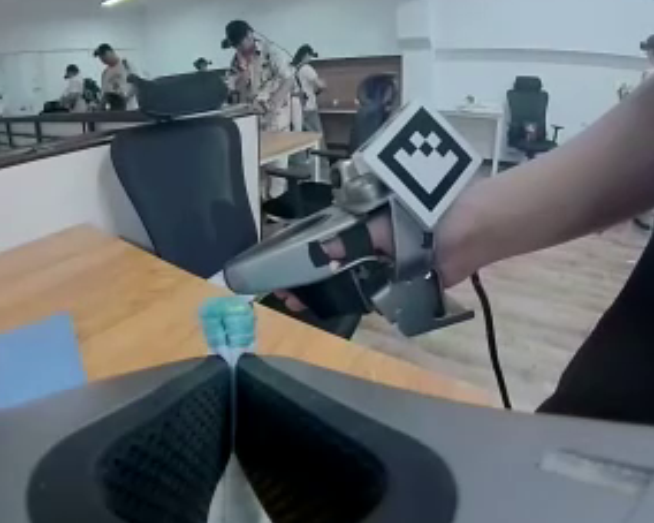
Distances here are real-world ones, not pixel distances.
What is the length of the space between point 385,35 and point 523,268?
3207mm

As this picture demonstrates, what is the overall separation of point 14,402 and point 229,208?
2.953ft

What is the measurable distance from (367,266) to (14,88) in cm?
612.5

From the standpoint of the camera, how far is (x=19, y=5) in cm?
292.8

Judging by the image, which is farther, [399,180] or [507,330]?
[507,330]

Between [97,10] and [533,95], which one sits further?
[97,10]

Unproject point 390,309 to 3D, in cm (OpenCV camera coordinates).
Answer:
(4.6, 3.6, 26.5)

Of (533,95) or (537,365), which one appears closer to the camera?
(537,365)

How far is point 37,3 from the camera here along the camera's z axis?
10.345 feet

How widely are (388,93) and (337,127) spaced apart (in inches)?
104.72

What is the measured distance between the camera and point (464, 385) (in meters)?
0.469

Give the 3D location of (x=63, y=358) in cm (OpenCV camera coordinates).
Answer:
(-35.7, 15.6, 40.4)

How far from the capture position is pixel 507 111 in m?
3.779

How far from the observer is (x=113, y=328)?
1.607ft

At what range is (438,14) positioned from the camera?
3466 mm

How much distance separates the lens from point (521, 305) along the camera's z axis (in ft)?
6.480

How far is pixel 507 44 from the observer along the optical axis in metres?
3.408

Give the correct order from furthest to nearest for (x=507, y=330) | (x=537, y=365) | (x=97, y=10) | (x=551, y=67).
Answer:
(x=97, y=10), (x=551, y=67), (x=507, y=330), (x=537, y=365)

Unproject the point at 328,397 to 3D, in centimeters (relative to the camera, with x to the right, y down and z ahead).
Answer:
(0.1, 3.6, 9.3)

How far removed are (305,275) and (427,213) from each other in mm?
89

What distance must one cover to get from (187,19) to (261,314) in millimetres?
5725

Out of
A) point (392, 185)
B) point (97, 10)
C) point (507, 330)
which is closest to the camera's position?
point (392, 185)

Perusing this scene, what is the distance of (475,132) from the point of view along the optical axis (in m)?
3.983
